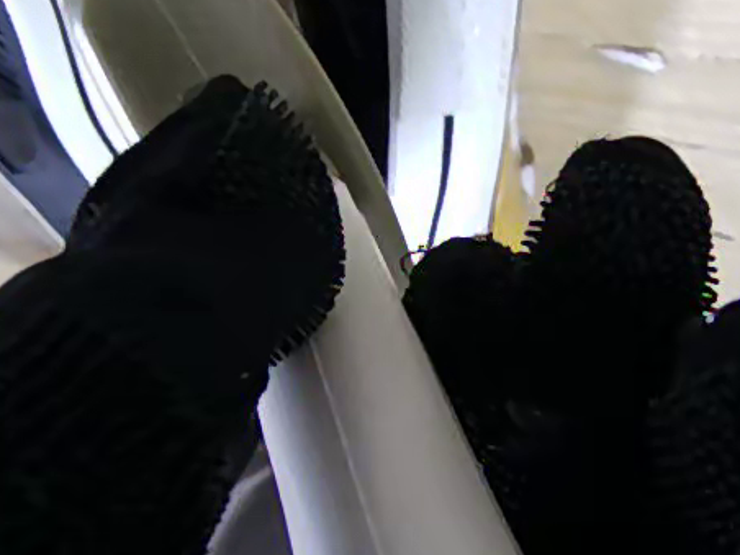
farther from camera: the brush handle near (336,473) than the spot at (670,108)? No
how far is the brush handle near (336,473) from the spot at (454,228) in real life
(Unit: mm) About 126 millimetres, straight-line.
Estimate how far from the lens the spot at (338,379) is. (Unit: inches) 3.7 inches from the camera.
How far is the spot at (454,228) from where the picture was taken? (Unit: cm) 20.8 centimetres from the camera.
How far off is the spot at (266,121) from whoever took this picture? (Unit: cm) Around 9.3 centimetres.
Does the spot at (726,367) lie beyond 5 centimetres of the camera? Yes
